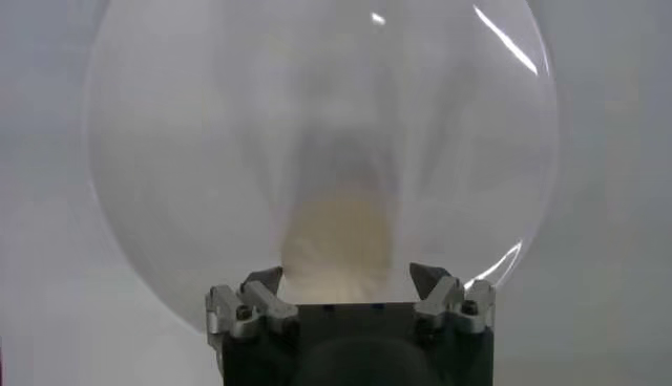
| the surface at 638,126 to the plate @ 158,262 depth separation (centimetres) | 5 |
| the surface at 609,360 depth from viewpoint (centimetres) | 30 |
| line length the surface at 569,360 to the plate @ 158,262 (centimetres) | 34 |
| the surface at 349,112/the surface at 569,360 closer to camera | surface at 349,112 |
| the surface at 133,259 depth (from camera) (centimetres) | 22 |
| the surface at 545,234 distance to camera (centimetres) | 28 |
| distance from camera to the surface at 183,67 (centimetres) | 23 |
